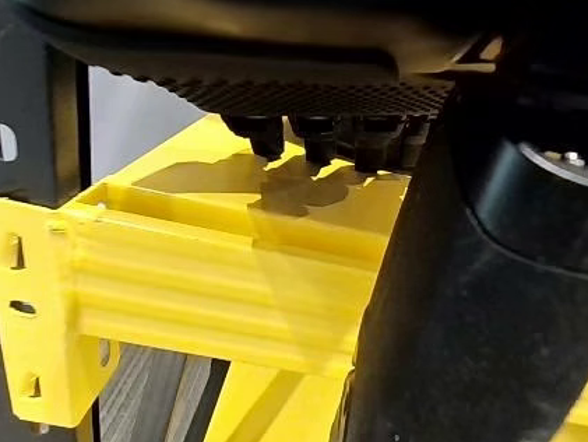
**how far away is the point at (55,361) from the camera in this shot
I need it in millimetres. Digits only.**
167

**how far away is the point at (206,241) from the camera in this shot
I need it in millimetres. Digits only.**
136

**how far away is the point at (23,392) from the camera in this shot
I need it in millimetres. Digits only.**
180

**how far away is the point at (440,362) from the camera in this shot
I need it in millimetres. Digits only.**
70

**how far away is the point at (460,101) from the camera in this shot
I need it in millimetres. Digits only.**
62

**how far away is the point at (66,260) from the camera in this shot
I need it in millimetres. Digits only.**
145

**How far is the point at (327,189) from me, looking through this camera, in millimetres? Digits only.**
155

